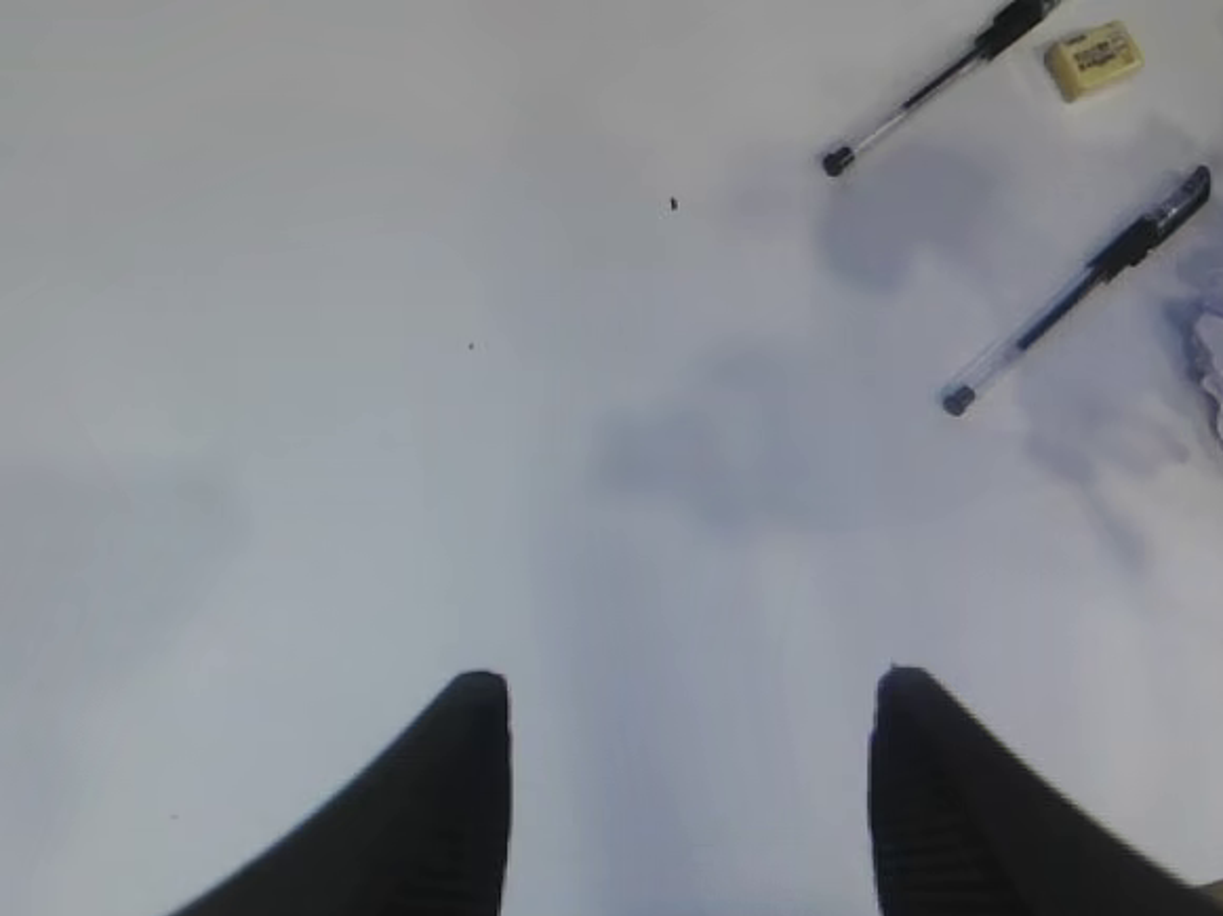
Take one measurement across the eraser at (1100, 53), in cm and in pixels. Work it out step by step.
Actual span: about 3.7 cm
Edges: (1053, 78), (1134, 37)
Span in the image = sqrt((1134 - 1053)^2 + (78 - 37)^2) = 91 px
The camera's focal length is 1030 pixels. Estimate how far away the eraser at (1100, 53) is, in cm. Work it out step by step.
Depth = focal length * actual span / span in the image = 1030 * 3.7 / 91 = 41.9 cm
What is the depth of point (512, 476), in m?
0.34
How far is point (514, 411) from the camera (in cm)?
34.2
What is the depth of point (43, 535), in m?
0.31
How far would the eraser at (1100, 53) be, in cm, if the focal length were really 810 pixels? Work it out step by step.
Depth = focal length * actual span / span in the image = 810 * 3.7 / 91 = 32.9 cm
